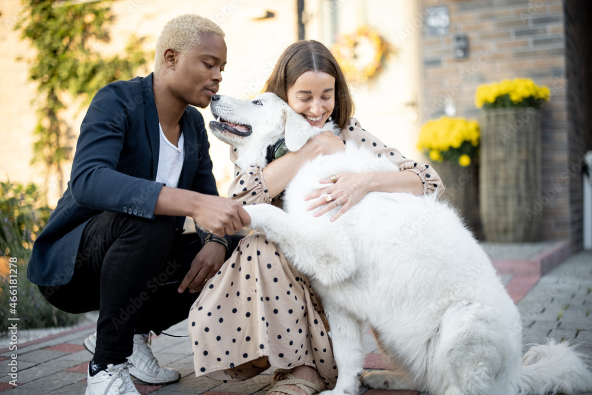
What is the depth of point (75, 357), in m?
2.627
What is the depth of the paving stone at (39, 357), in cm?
265.6
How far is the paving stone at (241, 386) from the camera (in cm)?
216.8
